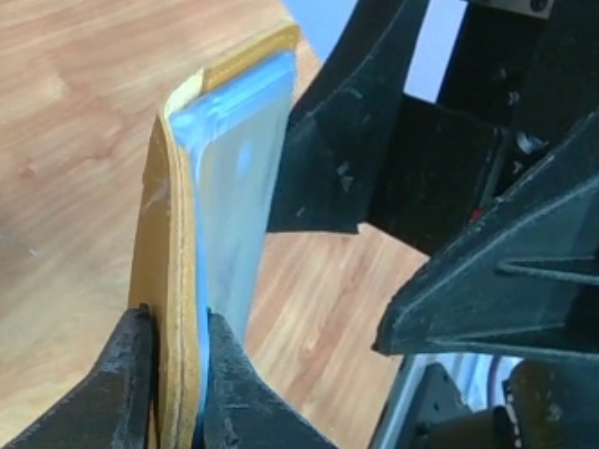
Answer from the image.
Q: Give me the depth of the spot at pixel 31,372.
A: 32.2 centimetres
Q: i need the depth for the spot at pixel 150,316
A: 13.1 centimetres
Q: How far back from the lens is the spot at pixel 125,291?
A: 39.1 centimetres
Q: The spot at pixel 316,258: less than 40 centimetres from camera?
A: No
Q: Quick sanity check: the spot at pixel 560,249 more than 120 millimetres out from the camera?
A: Yes
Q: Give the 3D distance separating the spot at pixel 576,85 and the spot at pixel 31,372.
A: 23.5 centimetres
